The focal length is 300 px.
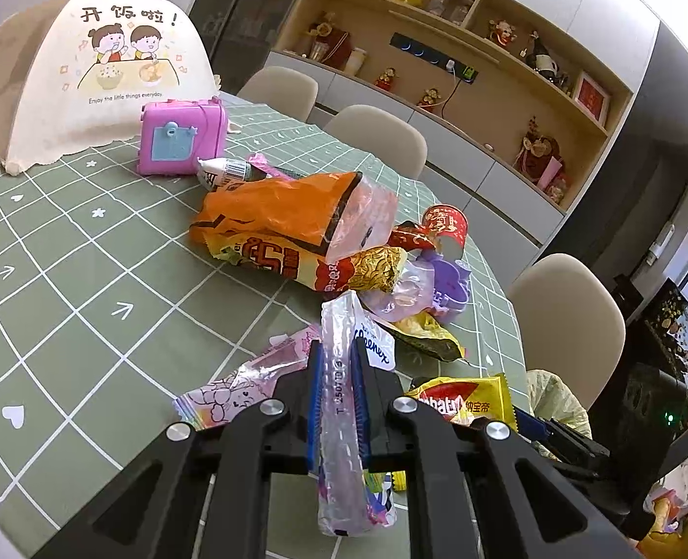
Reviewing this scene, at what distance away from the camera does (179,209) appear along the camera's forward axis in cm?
23.6

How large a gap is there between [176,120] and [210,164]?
7.5cm

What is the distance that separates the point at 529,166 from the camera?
4.070 ft

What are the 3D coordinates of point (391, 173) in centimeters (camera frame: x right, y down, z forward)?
(11.4, -25.1, 67.9)

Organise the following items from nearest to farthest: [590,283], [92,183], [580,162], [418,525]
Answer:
1. [418,525]
2. [92,183]
3. [590,283]
4. [580,162]

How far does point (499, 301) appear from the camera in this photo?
408 millimetres

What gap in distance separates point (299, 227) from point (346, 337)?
0.302 ft

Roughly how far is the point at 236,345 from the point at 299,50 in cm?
172.2

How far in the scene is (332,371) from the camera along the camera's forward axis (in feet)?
0.363

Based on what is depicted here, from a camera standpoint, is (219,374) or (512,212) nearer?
(219,374)

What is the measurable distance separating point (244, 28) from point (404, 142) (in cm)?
123.7

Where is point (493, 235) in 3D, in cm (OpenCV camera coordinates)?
(68.0, -19.9, 124.0)

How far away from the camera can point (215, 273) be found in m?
0.204

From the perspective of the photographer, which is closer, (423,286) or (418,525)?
(418,525)

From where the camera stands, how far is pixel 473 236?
4.195ft

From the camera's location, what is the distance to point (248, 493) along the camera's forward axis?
4.7 centimetres

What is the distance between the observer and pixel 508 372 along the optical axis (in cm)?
28.1

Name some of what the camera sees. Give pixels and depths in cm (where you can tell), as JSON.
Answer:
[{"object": "green grid-patterned tabletop", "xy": [70, 268]}, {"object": "cartoon-printed mesh food cover", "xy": [119, 78]}, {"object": "pink toy case", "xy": [182, 134], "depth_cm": 23.4}, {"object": "orange snack bag", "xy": [280, 214], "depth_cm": 19.2}]
